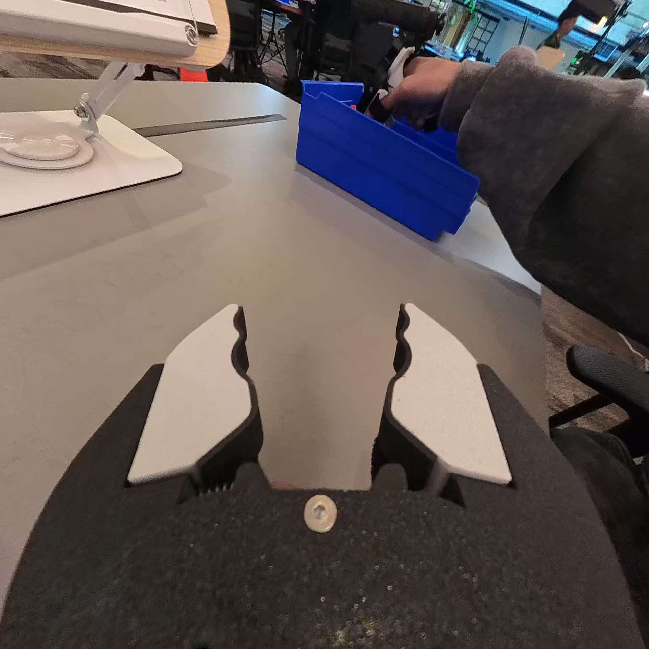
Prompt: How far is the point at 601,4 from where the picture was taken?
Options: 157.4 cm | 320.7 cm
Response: 157.4 cm

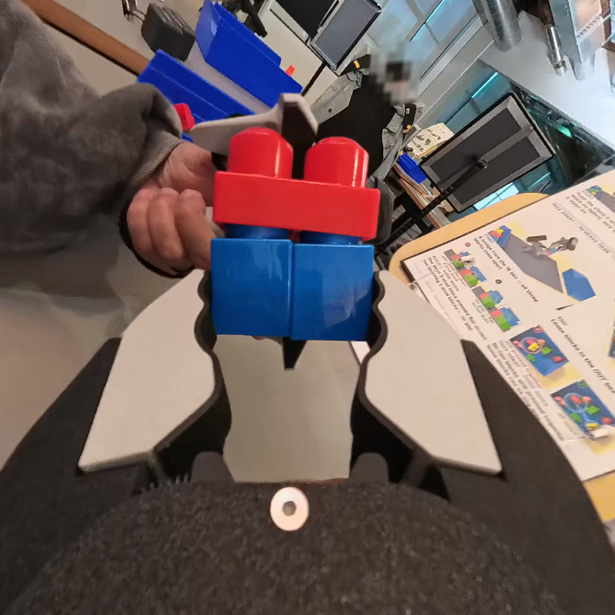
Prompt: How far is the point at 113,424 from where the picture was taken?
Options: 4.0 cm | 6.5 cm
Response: 6.5 cm

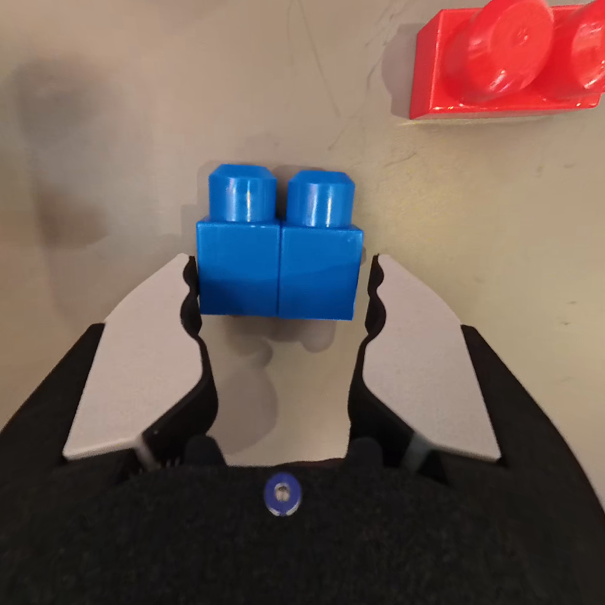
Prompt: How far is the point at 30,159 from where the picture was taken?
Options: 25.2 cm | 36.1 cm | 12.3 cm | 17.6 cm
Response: 12.3 cm

